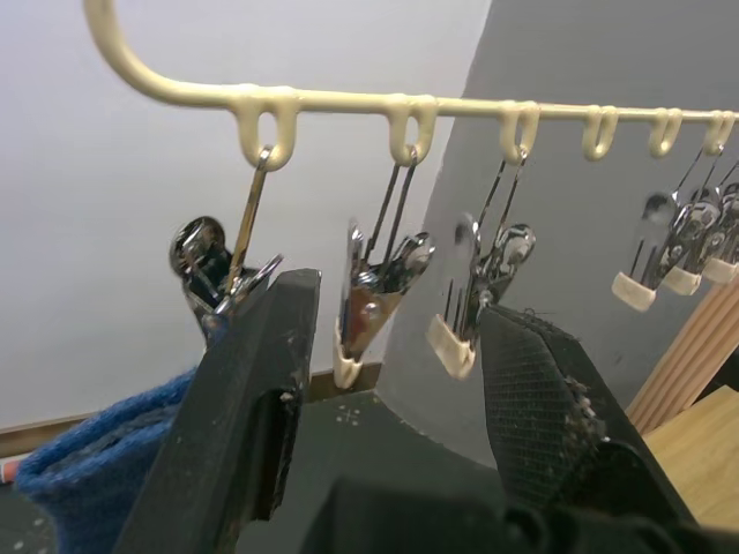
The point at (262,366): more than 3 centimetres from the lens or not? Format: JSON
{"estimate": true}
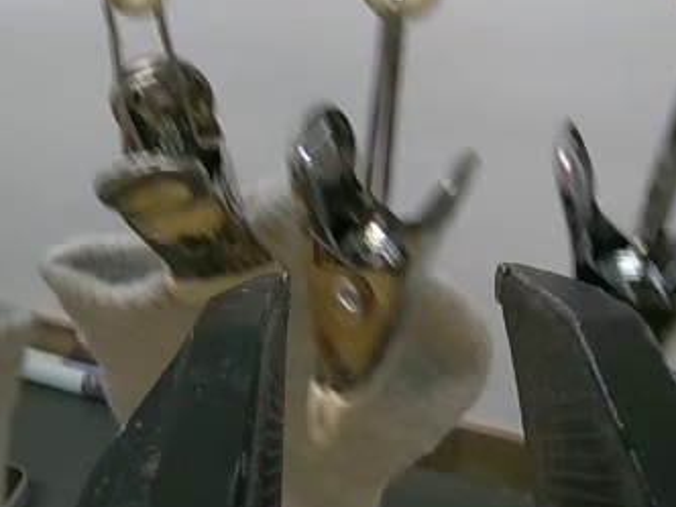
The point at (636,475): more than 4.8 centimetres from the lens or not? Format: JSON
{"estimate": true}
